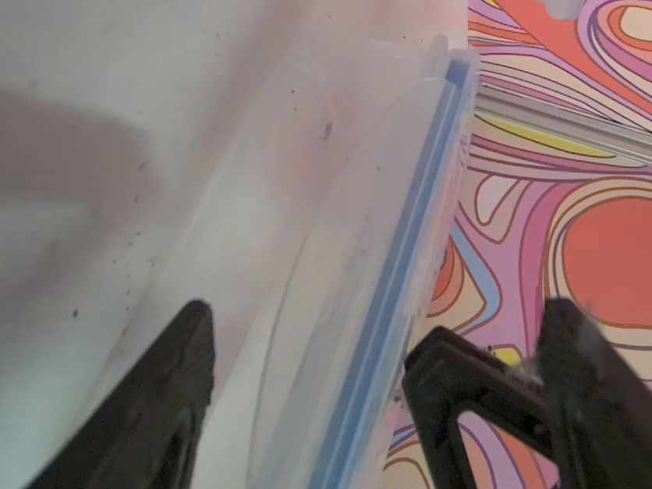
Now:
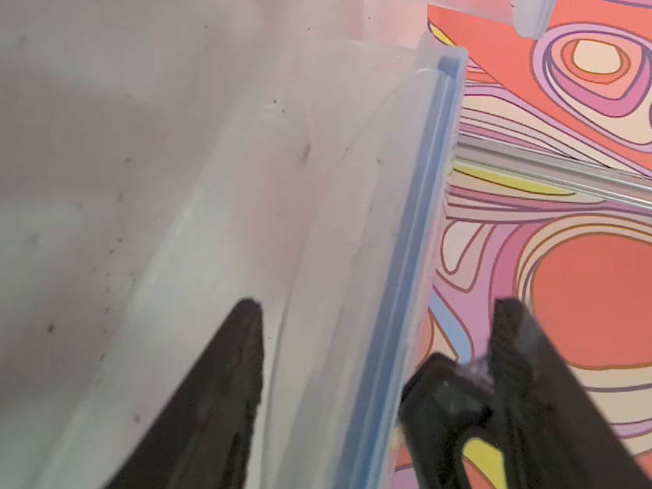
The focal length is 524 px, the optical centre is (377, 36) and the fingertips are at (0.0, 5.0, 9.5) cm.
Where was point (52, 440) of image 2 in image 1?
[82, 400]
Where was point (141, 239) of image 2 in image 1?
[159, 230]
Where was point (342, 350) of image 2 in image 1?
[331, 343]
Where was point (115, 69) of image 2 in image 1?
[125, 92]
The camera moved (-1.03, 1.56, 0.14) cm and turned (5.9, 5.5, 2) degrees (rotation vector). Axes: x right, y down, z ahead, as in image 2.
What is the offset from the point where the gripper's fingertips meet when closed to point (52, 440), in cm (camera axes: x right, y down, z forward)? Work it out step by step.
In image 1: (82, 400)
Lens distortion: small
Corrected for the turn = (82, 400) rotated by (-5.9, -5.5, -2) degrees = (-2, 528)
Shift in y = 528 − 440 = 88 px
Pixels from centre = 528 − 36 = 492 px
Depth = (focal length × move down − pixels from centre × move ahead) ÷ shift = (524 × 1.56 − 492 × 0.14) ÷ 88 = (817.44 − 68.88) ÷ 88 = 748.56 ÷ 88 = 8.5 cm
Right of the camera ≈ -5.3 cm
Down from the camera ≈ 6.2 cm
Offset = (right, down, depth) − fingertips = (-5.3, 6.2, 8.5) − (0.0, 5.0, 9.5) = (-5.3, 1.2, -1.0) cm
Would closing now pinch that exact spot? no
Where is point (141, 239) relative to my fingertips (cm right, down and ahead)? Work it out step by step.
In image 1: (159, 230)
Lens distortion: small
Corrected for the turn = (159, 230) rotated by (-5.9, -5.5, -2) degrees = (94, 314)
Shift in y = 314 − 239 = 75 px
Pixels from centre = 314 − 36 = 278 px
Depth = (focal length × move down − pixels from centre × move ahead) ÷ shift = (524 × 1.56 − 278 × 0.14) ÷ 75 = (817.44 − 38.92) ÷ 75 = 778.52 ÷ 75 = 10.4 cm
Right of the camera ≈ -4.7 cm
Down from the camera ≈ 3.8 cm
Offset = (right, down, depth) − fingertips = (-4.7, 3.8, 10.4) − (0.0, 5.0, 9.5) = (-4.7, -1.2, 0.9) cm
Would closing now pinch that exact spot? maybe
